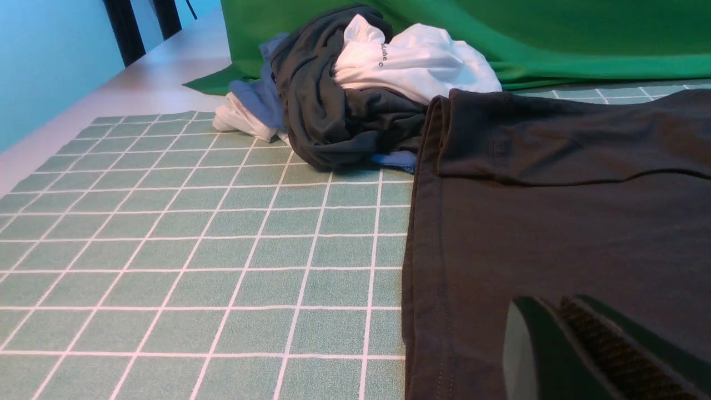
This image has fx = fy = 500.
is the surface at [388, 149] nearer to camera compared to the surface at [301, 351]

no

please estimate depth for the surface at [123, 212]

18.2 inches

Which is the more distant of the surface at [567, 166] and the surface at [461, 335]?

the surface at [567, 166]

